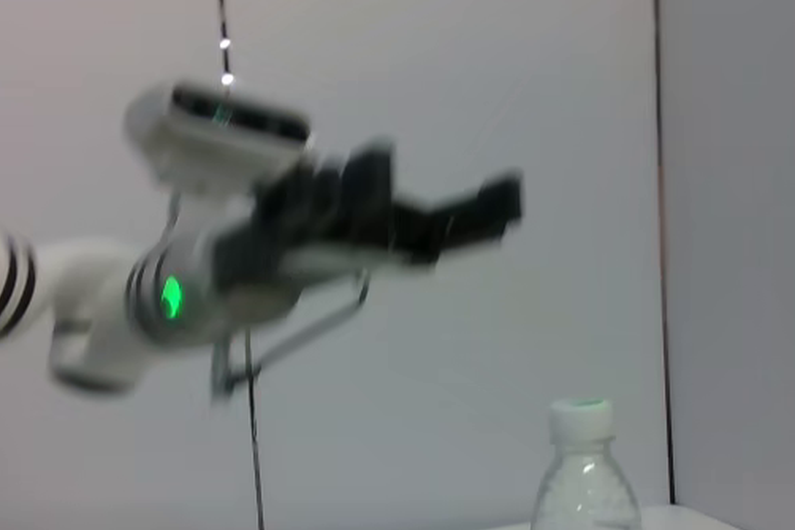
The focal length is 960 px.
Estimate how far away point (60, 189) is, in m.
0.805
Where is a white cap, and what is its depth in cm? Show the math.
Position in the image: (581, 421)
Opposite edges: (550, 420), (612, 420)
Apparent size = 612 − 550 = 62 px
True size ≈ 3.0 cm
Depth = focal length × true size ÷ apparent size = 960 × 3.0 ÷ 62 = 46.5 cm
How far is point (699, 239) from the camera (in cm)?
87.6
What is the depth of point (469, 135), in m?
0.883
